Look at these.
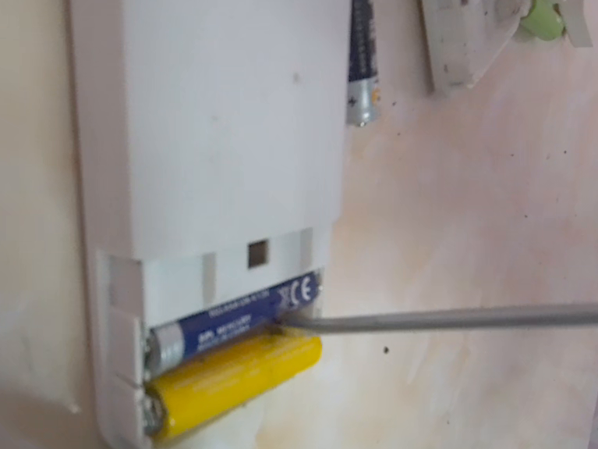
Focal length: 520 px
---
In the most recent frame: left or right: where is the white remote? Left
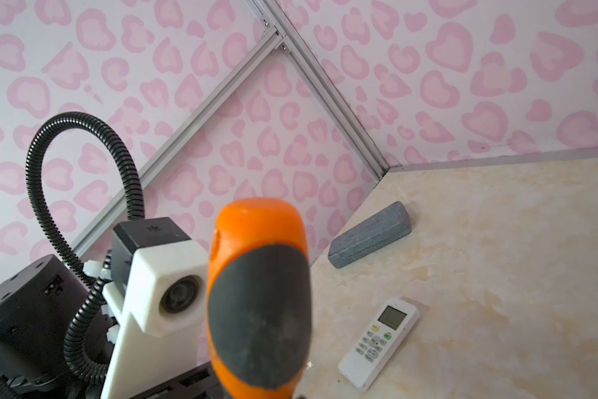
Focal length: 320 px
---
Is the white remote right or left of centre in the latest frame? Right
